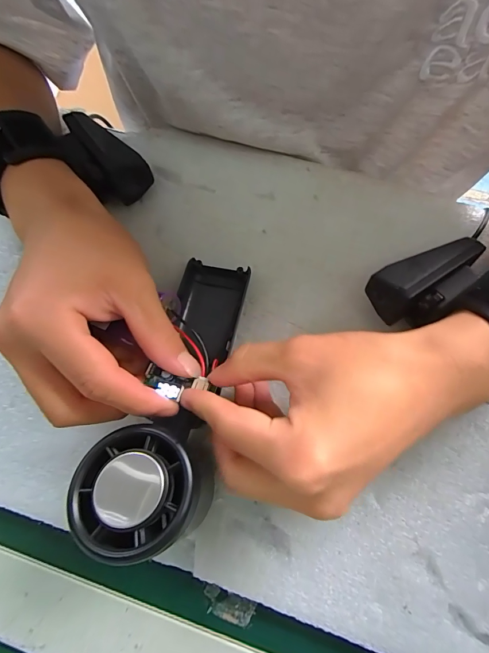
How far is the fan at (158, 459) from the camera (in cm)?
18.5
